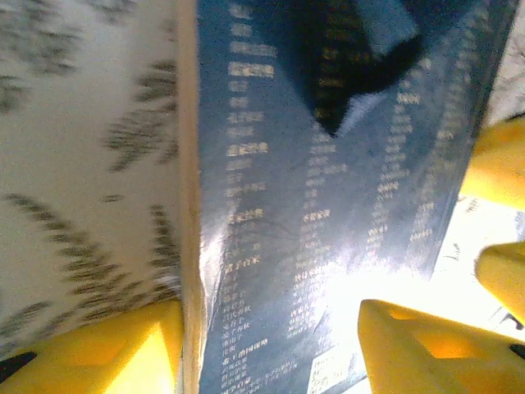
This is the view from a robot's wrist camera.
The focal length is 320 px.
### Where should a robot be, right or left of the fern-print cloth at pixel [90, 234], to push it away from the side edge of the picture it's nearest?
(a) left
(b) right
a

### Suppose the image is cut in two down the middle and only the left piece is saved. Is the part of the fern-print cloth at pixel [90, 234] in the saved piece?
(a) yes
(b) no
a

